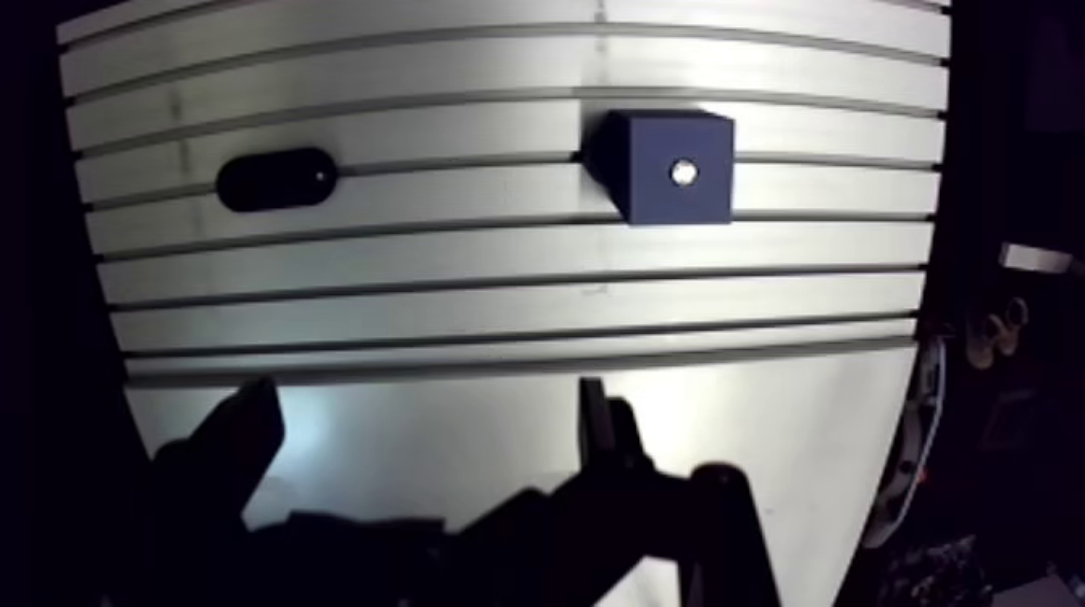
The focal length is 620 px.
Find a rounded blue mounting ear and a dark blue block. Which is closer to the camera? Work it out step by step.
Rounded blue mounting ear: pixel (280, 180), depth ~ 44.4 cm
Dark blue block: pixel (646, 139), depth ~ 39.2 cm
Comparison: 39.2 < 44.4
Answer: dark blue block
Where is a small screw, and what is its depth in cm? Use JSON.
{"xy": [683, 170], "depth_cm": 39.9}
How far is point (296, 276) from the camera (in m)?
0.49
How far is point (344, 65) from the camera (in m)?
0.42
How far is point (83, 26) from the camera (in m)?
0.38
